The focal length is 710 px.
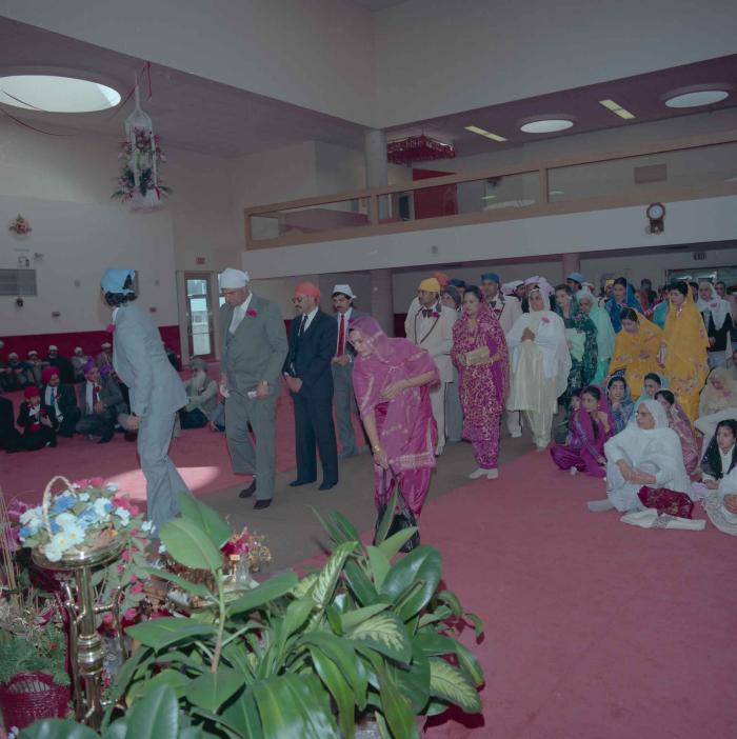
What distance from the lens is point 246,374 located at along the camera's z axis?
183 inches

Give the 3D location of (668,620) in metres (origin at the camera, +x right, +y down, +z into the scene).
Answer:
(1.22, 1.02, 2.88)

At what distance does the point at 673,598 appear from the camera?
10.1 feet

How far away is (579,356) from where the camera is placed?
264 inches

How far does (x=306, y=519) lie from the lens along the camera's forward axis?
14.4ft

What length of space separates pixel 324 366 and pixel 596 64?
8160 millimetres

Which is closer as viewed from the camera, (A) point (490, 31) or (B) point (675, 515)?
(B) point (675, 515)

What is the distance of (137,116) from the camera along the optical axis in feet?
28.8

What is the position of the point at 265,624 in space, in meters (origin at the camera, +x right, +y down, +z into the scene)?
(-0.26, 0.65, 1.81)

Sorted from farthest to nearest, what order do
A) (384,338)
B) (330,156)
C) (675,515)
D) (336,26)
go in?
(330,156) > (336,26) > (675,515) > (384,338)

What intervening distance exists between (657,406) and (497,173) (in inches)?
256

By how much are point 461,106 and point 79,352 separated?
25.7 ft

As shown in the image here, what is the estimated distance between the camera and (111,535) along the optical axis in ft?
5.94

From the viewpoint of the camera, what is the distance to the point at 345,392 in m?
6.38

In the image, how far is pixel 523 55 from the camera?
1127 centimetres

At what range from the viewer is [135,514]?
221cm

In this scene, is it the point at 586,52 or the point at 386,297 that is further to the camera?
the point at 386,297

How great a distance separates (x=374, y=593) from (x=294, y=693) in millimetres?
514

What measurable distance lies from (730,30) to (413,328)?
6975 mm

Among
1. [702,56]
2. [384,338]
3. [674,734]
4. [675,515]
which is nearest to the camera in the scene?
[674,734]

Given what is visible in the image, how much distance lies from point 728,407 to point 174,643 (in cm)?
456

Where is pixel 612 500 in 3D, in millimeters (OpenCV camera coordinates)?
(1491, 802, 4336)

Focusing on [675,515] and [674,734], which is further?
[675,515]
